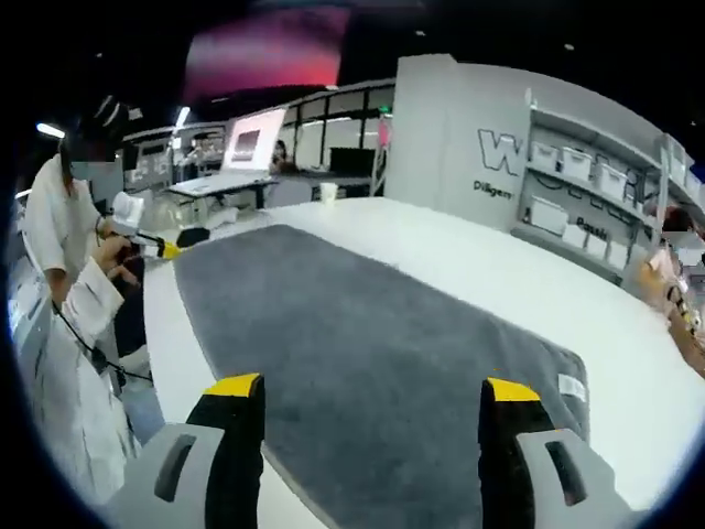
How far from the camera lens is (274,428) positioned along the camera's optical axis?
0.484 ft

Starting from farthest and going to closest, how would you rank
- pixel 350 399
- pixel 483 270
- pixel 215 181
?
pixel 215 181, pixel 483 270, pixel 350 399

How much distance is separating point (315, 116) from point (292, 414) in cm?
544.5

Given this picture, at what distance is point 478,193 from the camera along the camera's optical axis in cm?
238.0

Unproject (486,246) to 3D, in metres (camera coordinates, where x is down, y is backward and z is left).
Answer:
(-0.092, -0.679, -0.392)

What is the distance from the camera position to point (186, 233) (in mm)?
447

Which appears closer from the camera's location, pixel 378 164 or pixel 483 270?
pixel 483 270

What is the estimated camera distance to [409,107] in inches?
94.01

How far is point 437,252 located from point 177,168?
498.0 cm

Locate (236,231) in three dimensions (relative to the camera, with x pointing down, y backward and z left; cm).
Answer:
(-11.4, -54.6, 34.3)

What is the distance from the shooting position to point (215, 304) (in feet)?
0.899

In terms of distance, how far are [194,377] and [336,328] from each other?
17.4cm

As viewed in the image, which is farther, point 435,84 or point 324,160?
point 324,160

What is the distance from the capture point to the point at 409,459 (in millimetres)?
136

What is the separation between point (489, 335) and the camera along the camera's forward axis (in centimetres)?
27.8

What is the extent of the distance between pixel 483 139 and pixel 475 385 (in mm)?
2825

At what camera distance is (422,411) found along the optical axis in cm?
17.8
